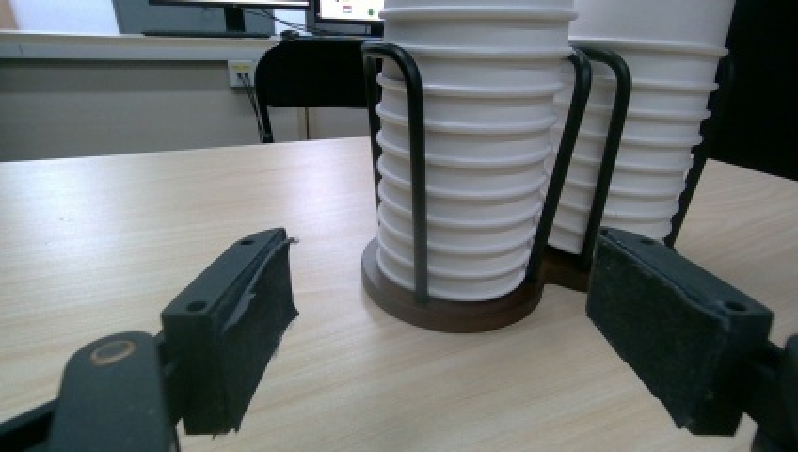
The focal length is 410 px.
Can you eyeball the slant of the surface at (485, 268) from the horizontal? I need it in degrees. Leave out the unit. 82
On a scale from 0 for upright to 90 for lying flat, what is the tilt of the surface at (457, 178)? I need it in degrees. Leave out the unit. 2
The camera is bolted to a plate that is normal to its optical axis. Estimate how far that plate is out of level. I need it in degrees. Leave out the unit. 63
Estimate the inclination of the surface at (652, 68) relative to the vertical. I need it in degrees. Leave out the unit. 5
